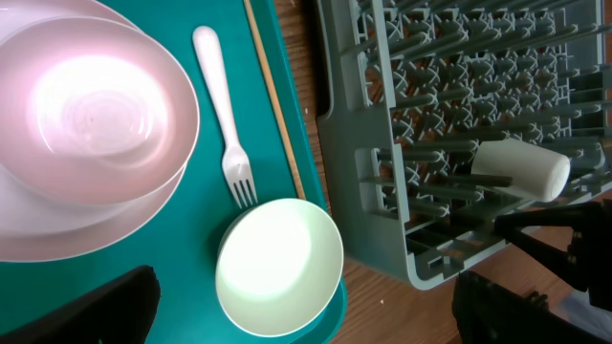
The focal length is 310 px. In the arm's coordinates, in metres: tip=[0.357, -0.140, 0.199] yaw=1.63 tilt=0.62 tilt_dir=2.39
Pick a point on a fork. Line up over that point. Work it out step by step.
Fork: at (234, 161)
Spot straight below the gripper: (201, 201)
Error right in the picture ≈ 0.028 m
Error up in the picture ≈ 0.034 m
Picture right, in the arm's axes = (cos(yaw), sin(yaw)) = (cos(1.63), sin(1.63)) = (-0.059, 0.998)
Picture up, in the arm's axes = (-sin(yaw), cos(yaw)) = (-0.998, -0.059)
Move = error right × picture right + error up × picture up = 0.028 × (-0.059, 0.998) + 0.034 × (-0.998, -0.059) = (-0.036, 0.026) m
Goal = tip + move = (0.357, -0.140) + (-0.036, 0.026) = (0.321, -0.114) m
Distance to move = √((-0.036)² + 0.026²) = 0.044 m
Lined up before moving (within 0.02 m)? 0.044 ≥ 0.02, so no
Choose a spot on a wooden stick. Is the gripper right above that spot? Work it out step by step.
Wooden stick: at (292, 165)
Spot straight below the gripper: (201, 201)
Error right in the picture ≈ 0.087 m
Error up in the picture ≈ 0.031 m
Picture right, in the arm's axes = (cos(yaw), sin(yaw)) = (cos(1.63), sin(1.63)) = (-0.059, 0.998)
Picture up, in the arm's axes = (-sin(yaw), cos(yaw)) = (-0.998, -0.059)
Move = error right × picture right + error up × picture up = 0.087 × (-0.059, 0.998) + 0.031 × (-0.998, -0.059) = (-0.036, 0.085) m
Goal = tip + move = (0.357, -0.140) + (-0.036, 0.085) = (0.321, -0.055) m
Distance to move = √((-0.036)² + 0.085²) = 0.092 m
Lined up (within 0.02 m)? 0.092 ≥ 0.02, so no
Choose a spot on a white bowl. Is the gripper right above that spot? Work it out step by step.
White bowl: at (281, 257)
Spot straight below the gripper: (201, 201)
Error right in the picture ≈ 0.076 m
Error up in the picture ≈ -0.061 m
Picture right, in the arm's axes = (cos(yaw), sin(yaw)) = (cos(1.63), sin(1.63)) = (-0.059, 0.998)
Picture up, in the arm's axes = (-sin(yaw), cos(yaw)) = (-0.998, -0.059)
Move = error right × picture right + error up × picture up = 0.076 × (-0.059, 0.998) + (-0.061) × (-0.998, -0.059) = (0.056, 0.079) m
Goal = tip + move = (0.357, -0.140) + (0.056, 0.079) = (0.413, -0.061) m
Distance to move = √(0.056² + 0.079²) = 0.097 m
Lined up (within 0.02 m)? 0.097 ≥ 0.02, so no
